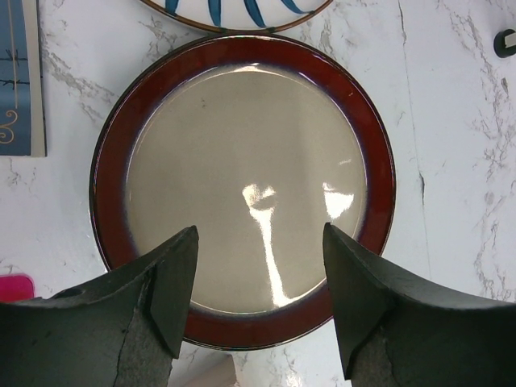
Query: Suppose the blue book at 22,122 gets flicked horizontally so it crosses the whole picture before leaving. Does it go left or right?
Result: right
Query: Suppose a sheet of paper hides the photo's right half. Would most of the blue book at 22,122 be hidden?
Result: no
